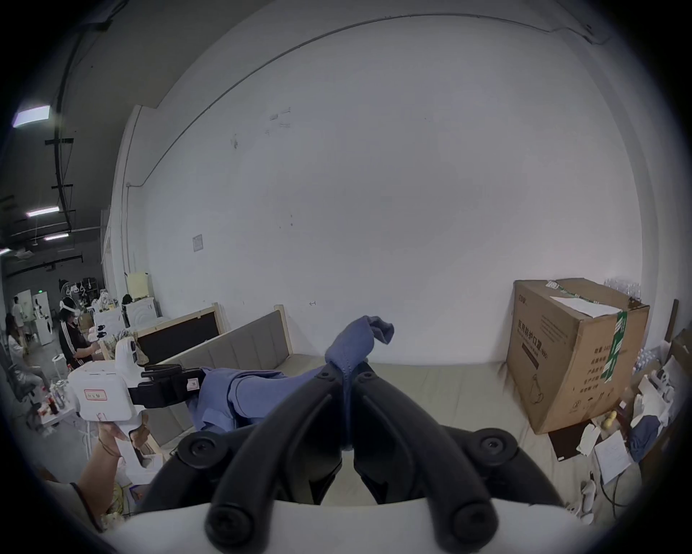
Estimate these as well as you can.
1. depth of the point at x=215, y=215
Use feet. Use a full sentence.
The point at x=215, y=215 is at a depth of 5.3 feet.
2. depth of the point at x=281, y=142
Use feet. Use a full sentence.
The point at x=281, y=142 is at a depth of 4.1 feet.
3. depth of the point at x=487, y=367
Use feet. Use a full sentence.
The point at x=487, y=367 is at a depth of 3.0 feet.
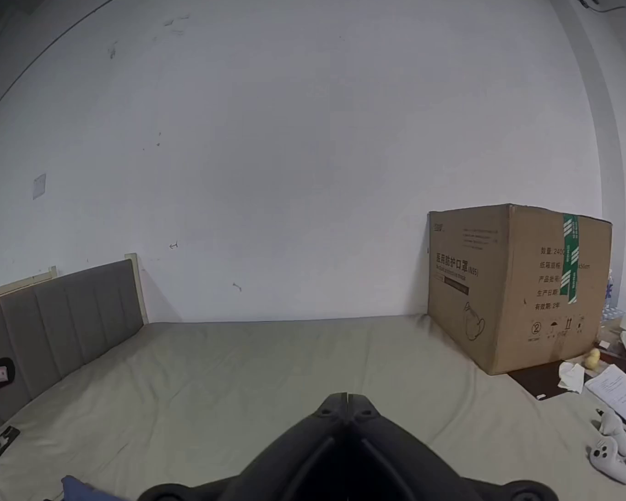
4. depth of the point at x=195, y=268
Use feet. Use a full sentence.
The point at x=195, y=268 is at a depth of 4.0 feet.
5. depth of the point at x=566, y=258
Use feet. Use a full sentence.
The point at x=566, y=258 is at a depth of 1.7 feet.
6. depth of the point at x=525, y=321
Use feet. Use a full sentence.
The point at x=525, y=321 is at a depth of 1.8 feet.
